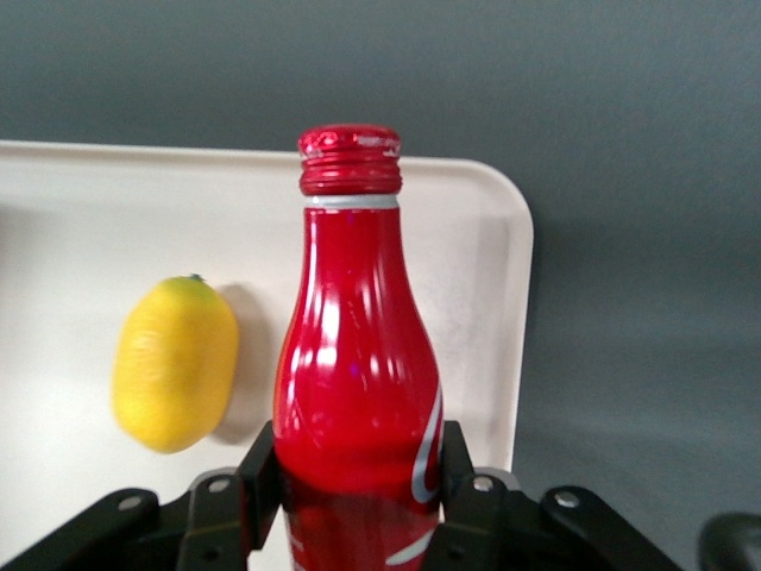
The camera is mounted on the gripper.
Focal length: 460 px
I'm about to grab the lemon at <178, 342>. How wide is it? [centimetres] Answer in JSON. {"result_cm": 5}
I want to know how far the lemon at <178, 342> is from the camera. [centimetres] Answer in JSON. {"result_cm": 18}
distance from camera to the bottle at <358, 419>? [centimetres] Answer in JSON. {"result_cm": 11}
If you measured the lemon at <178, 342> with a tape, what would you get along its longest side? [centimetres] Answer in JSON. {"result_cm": 7}
